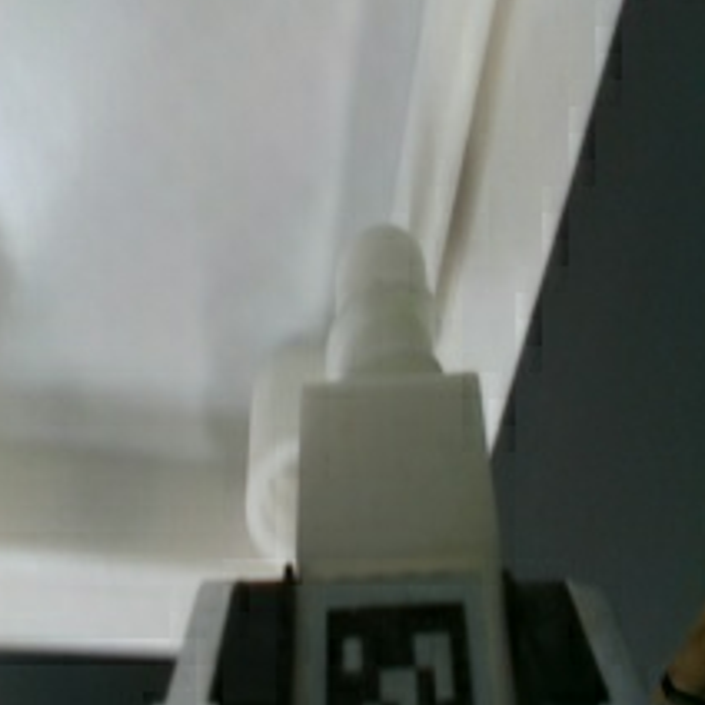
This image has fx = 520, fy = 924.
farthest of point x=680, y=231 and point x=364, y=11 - point x=680, y=231
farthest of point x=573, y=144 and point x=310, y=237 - point x=310, y=237
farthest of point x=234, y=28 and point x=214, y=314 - point x=214, y=314
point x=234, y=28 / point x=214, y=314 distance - 5.1 cm
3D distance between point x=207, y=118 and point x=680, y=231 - 14.4 cm
